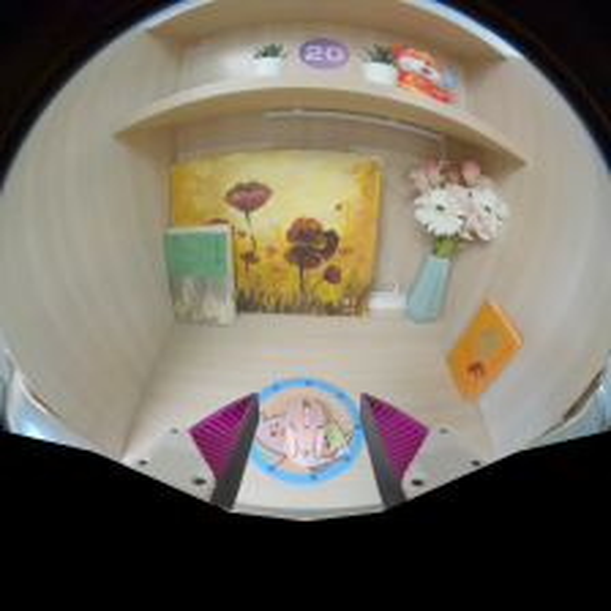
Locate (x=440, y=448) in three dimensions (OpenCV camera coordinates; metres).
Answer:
(0.058, 0.063, 0.076)

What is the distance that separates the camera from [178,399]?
0.41 m

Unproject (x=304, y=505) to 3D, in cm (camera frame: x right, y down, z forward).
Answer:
(-0.3, 31.4, 26.9)

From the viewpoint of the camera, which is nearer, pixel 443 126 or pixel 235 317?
pixel 443 126

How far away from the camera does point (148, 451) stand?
0.226ft

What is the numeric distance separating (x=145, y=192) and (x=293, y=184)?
1.068ft

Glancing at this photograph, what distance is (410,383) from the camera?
458mm

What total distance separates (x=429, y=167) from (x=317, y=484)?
61.9 centimetres

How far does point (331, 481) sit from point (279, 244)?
1.604 ft

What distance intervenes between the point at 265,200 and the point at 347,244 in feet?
0.68

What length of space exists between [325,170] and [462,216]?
0.983 feet

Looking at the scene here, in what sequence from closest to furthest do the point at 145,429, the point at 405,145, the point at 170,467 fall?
the point at 170,467 < the point at 145,429 < the point at 405,145

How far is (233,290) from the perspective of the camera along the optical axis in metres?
0.56

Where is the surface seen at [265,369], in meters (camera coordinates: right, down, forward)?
(-0.084, 0.136, 0.485)

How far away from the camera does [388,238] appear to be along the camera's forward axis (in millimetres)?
590

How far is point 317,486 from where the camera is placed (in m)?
0.30

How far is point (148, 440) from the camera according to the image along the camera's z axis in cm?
32.0

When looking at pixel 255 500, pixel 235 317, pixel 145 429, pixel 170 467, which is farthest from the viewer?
pixel 235 317

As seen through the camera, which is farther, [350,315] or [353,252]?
[350,315]

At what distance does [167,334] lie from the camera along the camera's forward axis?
0.54 m

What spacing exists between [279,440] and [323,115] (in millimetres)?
642

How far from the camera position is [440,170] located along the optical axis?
41.1 centimetres

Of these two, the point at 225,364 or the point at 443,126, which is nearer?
the point at 443,126
